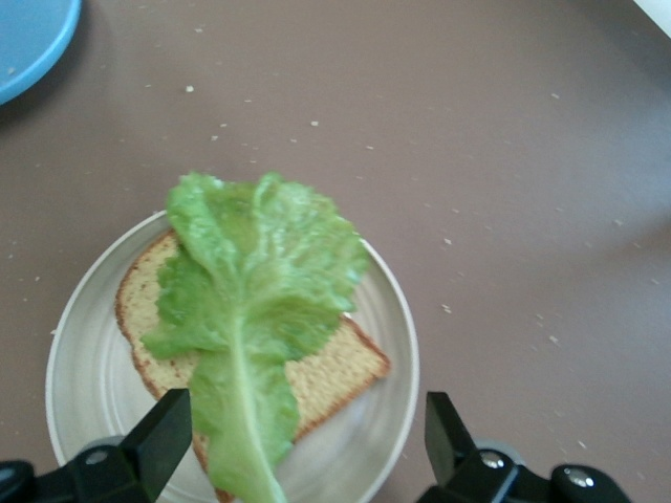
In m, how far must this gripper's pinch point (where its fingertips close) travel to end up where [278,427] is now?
0.06

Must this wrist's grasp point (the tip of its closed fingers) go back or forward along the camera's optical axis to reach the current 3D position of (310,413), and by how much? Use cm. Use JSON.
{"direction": "forward", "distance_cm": 5.6}

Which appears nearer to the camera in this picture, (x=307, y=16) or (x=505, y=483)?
(x=505, y=483)

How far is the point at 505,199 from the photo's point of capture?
29.8cm

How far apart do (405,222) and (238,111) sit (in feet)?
0.47

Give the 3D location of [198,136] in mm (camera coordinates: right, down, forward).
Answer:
(-97, -81, 282)

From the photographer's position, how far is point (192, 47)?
0.988 feet

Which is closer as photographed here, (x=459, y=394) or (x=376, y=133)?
(x=459, y=394)

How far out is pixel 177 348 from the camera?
0.691ft

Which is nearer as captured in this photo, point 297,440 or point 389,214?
point 297,440

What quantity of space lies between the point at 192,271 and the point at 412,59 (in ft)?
0.79

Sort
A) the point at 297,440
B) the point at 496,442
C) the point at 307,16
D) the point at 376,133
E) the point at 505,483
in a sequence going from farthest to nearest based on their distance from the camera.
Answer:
the point at 307,16 > the point at 376,133 > the point at 496,442 > the point at 297,440 > the point at 505,483

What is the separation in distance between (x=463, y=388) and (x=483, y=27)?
292 millimetres

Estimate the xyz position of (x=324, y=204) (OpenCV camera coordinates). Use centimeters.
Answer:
(-0.8, -2.8, 23.5)

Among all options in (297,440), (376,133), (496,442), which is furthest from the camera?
(376,133)

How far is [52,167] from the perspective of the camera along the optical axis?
263 mm

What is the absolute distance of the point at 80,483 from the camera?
0.314 ft

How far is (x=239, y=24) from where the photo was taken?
0.31 metres

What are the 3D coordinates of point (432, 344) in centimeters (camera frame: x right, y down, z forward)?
(6.1, 5.9, 26.2)

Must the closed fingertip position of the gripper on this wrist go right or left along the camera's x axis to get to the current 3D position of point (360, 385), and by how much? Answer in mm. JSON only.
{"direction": "right", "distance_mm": 23}

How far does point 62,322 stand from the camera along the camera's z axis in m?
0.21

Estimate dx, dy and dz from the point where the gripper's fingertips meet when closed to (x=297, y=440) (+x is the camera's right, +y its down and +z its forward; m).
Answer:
(-0.011, 0.041, 0.053)

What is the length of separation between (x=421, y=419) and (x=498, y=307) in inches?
3.58

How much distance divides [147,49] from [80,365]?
0.23 metres

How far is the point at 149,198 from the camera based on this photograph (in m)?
0.27

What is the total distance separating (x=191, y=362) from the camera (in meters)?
0.22

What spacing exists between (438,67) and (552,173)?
0.12 m
